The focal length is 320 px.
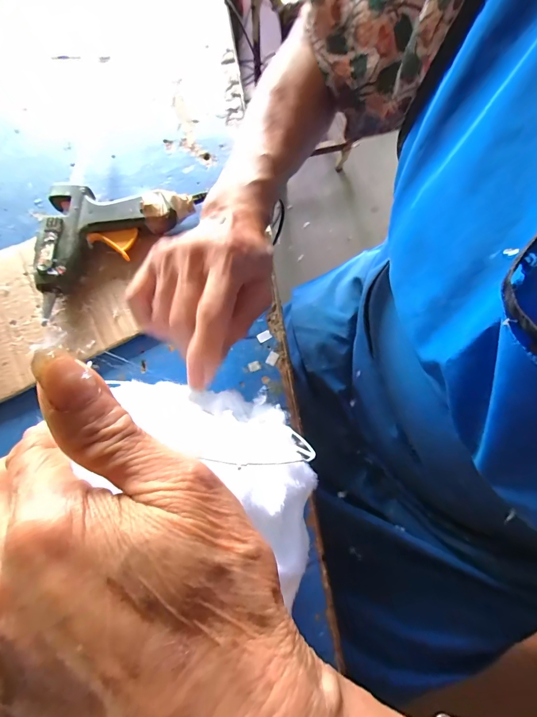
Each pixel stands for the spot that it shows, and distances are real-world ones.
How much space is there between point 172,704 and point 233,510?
43 mm

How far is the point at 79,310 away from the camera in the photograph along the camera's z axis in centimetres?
28.7

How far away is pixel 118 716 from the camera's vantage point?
74 millimetres

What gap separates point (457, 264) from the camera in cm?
17.1

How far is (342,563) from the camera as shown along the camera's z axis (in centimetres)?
31.1

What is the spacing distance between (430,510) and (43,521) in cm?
31.9

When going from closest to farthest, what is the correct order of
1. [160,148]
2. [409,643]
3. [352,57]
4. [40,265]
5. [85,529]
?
[85,529]
[352,57]
[40,265]
[409,643]
[160,148]

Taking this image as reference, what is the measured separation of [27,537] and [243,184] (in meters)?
0.239

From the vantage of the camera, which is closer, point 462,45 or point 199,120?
point 462,45

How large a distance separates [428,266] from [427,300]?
2.0 centimetres

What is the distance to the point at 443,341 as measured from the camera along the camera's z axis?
7.00 inches

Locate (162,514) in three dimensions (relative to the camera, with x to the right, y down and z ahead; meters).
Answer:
(-0.028, 0.042, 0.086)

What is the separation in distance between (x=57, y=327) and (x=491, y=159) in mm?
324

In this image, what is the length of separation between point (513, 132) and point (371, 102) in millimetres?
134

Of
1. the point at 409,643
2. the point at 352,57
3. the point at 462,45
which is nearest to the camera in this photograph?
the point at 462,45

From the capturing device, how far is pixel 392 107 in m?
0.232

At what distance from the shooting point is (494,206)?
154 mm

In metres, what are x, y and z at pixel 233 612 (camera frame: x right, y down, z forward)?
(-0.009, 0.066, 0.083)

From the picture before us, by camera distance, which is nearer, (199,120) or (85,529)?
(85,529)

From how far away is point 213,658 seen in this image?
0.256 feet

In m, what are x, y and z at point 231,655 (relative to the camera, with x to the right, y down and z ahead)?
(-0.009, 0.073, 0.079)

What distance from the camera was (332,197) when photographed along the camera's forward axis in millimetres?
1145

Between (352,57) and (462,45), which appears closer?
(462,45)
